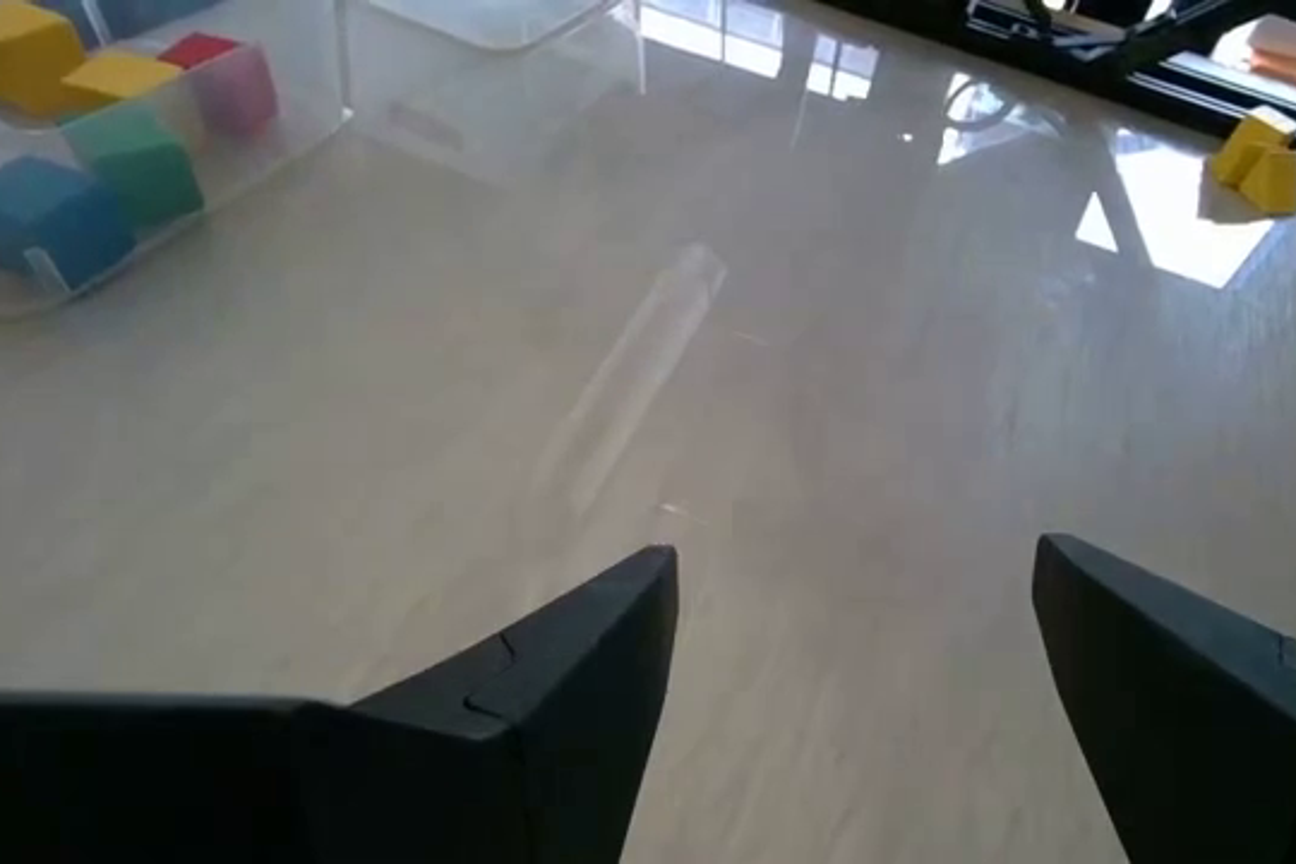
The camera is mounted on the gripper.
Mirror the photo across its vertical centre line. From the blue block at (56, 214), which way is the yellow block at (1266, 128) now, left or right?
(A) right
(B) left
Answer: B
When painting this scene from back to front, would the yellow block at (1266, 128) be painted before the blue block at (56, 214)?
(A) no
(B) yes
Answer: B
In a left-right flipped copy of this picture, which side would the blue block at (56, 214) be on relative to the yellow block at (1266, 128), left or right?
(A) left
(B) right
Answer: B
Does the yellow block at (1266, 128) fall short of being as close to the camera as the blue block at (56, 214)?
(A) yes
(B) no
Answer: A
